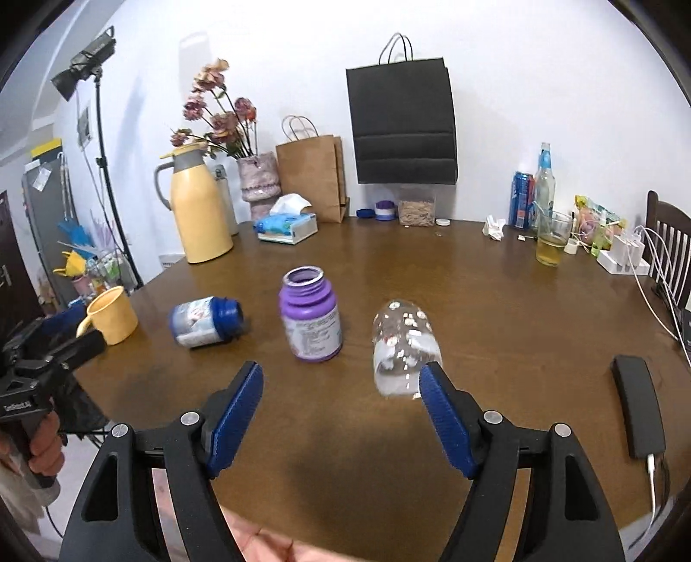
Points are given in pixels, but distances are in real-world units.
<question>If I drew a straight line from the spot at <383, 265> to the spot at <333, 451>, how long would it be?</question>
<answer>14.2 in</answer>
<question>In the actual world, the spot at <194, 171> is how far from the spot at <448, 245>?</question>
<answer>24.9 in</answer>
<question>Find which of the spot at <524, 442> and the spot at <383, 265> lies farther from the camera.</question>
<answer>the spot at <383, 265></answer>
<question>Not the pixel distance, the real one: how far is the spot at <524, 442> from the spot at <152, 245>?</question>
<answer>66.9 in</answer>
